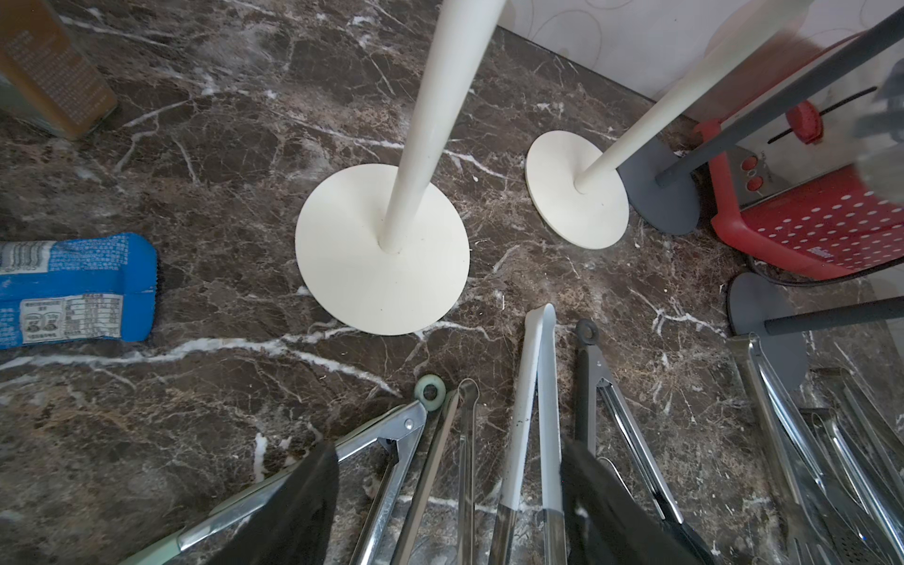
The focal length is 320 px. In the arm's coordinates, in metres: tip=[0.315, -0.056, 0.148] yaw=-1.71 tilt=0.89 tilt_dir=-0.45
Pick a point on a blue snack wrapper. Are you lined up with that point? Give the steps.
Blue snack wrapper: at (76, 287)
Spot straight below the gripper: (381, 434)
Gap right in the image ~ -0.173 m
Gap up in the image ~ 0.073 m
Image right, in the arm's axes = (cos(yaw), sin(yaw)) = (cos(-1.71), sin(-1.71)) = (-0.139, -0.990)
Image up, in the arm's axes = (-sin(yaw), cos(yaw)) = (0.990, -0.139)
Move = gap right * image right + gap up * image up = -0.173 * (-0.139, -0.990) + 0.073 * (0.990, -0.139) = (0.096, 0.161) m
Goal = tip + move = (0.315, -0.056) + (0.096, 0.161) = (0.411, 0.105) m
Length of the move = sqrt(0.096**2 + 0.161**2) = 0.187 m
Lined up (within 0.02 m)? 0.187 >= 0.02, so no
